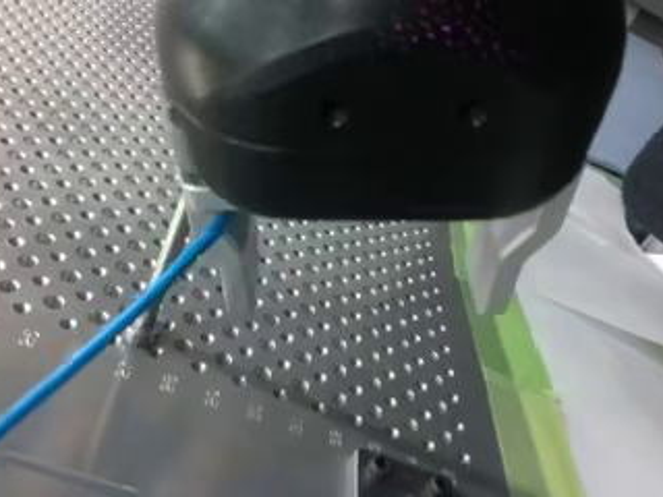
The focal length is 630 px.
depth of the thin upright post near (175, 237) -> ~0.259 metres
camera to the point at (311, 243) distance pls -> ~0.411 metres
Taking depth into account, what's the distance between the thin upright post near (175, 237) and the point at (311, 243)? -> ~0.161 metres
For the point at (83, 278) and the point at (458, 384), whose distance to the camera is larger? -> The point at (458, 384)
